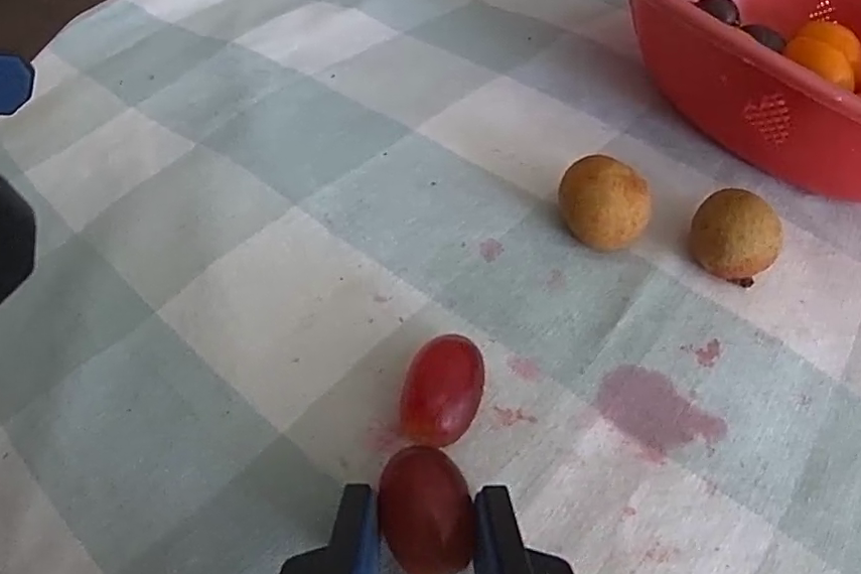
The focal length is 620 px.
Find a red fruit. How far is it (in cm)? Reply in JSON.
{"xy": [445, 383], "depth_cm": 13.6}
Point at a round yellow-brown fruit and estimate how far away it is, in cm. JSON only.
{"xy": [601, 192], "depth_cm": 16.1}
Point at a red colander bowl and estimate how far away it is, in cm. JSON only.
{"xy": [769, 111], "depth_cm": 16.4}
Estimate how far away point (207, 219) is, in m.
0.181
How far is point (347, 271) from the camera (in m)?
0.170
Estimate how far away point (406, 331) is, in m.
0.159
